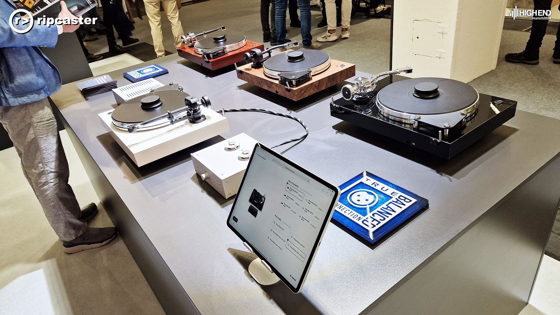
- the white phono preamplifier box at <224, 163>_width (m): 0.18
- the chrome trim ring at <411, 116> major axis length (m): 0.27
- measured distance the turntable platter at <427, 96> to the white phono preamplifier box at <224, 163> (m): 0.61
